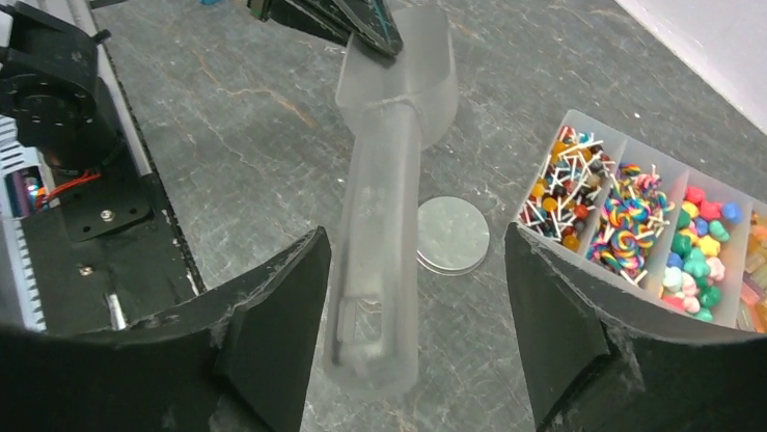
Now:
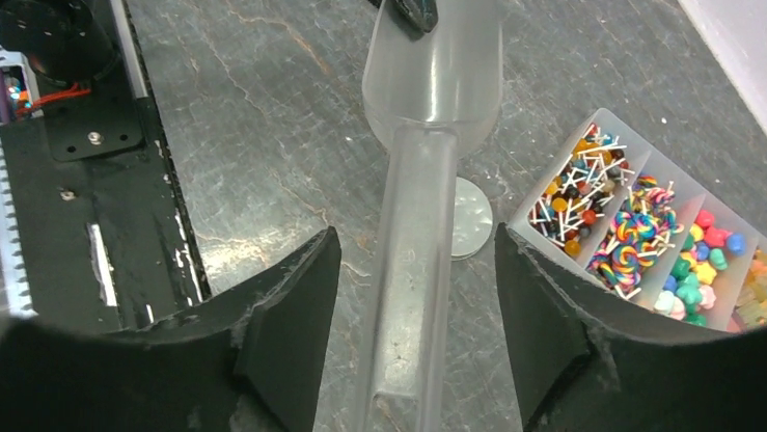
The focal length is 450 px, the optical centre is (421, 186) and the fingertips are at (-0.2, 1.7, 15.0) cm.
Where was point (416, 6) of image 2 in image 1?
[380, 36]
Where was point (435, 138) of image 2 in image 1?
[393, 109]
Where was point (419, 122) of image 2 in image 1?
[379, 102]
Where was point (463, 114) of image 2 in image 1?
[415, 86]
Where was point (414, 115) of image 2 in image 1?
[375, 99]
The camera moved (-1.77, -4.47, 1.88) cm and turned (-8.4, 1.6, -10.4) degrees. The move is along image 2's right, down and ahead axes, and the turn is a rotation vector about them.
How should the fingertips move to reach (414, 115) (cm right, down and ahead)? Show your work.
In image 1: (375, 99)
Lens distortion: small
With the camera's turn undone = (375, 99) rotated by (8.4, -1.6, 10.4) degrees = (383, 20)
Parallax in y = 20 - 115 = -95 px
Pixels from centre = 20 - 186 = -166 px
Depth = (focal length × move down - pixels from centre × move ahead) / parallax = (450 × (-4.47) - (-166) × 1.88) / (-95) = (-2011.5 - (-312.08)) / (-95) = -1699.42 / (-95) = 17.9 cm
Right of the camera = (x - centre x) × depth / focal length = (414 - 421) × 17.9 / 450 = -0.3 cm
Down from the camera = (y - centre y) × depth / focal length = (115 - 186) × 17.9 / 450 = -2.8 cm
From the fingertips = (right, down, depth) - fingertips = (-0.3, -2.8, 17.9) - (-0.2, 1.7, 15.0) = (-0.1, -4.5, 2.9) cm
Between the fingers? no
